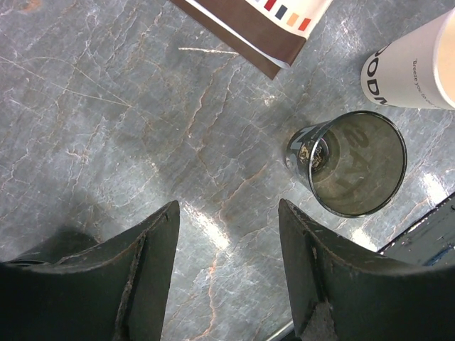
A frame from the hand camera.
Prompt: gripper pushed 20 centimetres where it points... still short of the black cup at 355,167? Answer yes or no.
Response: No.

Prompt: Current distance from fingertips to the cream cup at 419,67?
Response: Around 19.8 centimetres.

